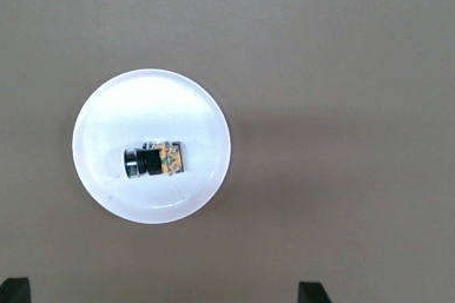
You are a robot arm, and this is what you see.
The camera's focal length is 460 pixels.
Please work out how wide the plate is. Answer in cm. about 18.6 cm
distance camera the plate
Answer in cm. about 54.1 cm
